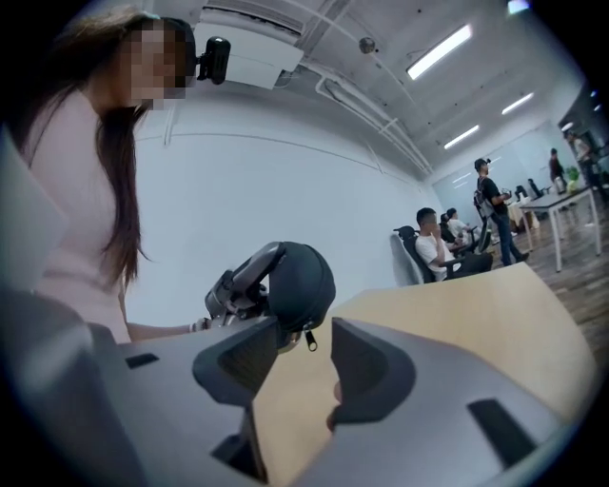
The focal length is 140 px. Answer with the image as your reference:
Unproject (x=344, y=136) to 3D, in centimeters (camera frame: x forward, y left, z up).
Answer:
(175.5, -57.3, 159.7)

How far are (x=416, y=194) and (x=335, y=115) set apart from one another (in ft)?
7.907

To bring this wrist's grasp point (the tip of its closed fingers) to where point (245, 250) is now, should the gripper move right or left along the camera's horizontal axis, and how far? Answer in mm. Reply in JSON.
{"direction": "left", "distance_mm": 312}

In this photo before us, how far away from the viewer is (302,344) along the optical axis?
1.729 ft

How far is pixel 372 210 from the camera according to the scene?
144.1cm

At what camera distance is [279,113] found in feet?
4.034

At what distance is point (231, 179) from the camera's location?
31.43 inches

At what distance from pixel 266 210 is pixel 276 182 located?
0.833 ft

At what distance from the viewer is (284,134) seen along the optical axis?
1.148 m

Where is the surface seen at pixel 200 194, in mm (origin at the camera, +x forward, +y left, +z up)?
(682, 597, 292)

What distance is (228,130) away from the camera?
873 millimetres

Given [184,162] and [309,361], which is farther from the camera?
[184,162]

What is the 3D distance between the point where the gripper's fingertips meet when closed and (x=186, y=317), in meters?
0.723

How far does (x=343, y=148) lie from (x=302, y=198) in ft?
3.867

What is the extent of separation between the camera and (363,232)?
1250 mm

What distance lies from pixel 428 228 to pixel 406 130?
3.563 metres

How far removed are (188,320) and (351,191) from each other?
1579mm

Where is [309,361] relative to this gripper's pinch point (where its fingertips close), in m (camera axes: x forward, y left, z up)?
(0.292, -0.021, -0.331)

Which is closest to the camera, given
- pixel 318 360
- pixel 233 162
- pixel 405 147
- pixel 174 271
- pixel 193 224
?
pixel 318 360

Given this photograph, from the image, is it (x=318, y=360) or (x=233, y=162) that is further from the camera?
(x=233, y=162)

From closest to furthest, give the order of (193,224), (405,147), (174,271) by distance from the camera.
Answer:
(174,271), (193,224), (405,147)

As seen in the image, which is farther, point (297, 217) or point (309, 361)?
point (297, 217)

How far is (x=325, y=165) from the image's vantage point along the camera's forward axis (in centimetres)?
128.4

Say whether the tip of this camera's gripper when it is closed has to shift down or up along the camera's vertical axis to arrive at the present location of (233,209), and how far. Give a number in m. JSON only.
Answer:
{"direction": "up", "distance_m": 0.261}

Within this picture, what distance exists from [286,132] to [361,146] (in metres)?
1.360

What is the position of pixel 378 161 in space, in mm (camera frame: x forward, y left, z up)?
(2053, -1219, 1424)

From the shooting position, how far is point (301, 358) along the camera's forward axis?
17.05 inches
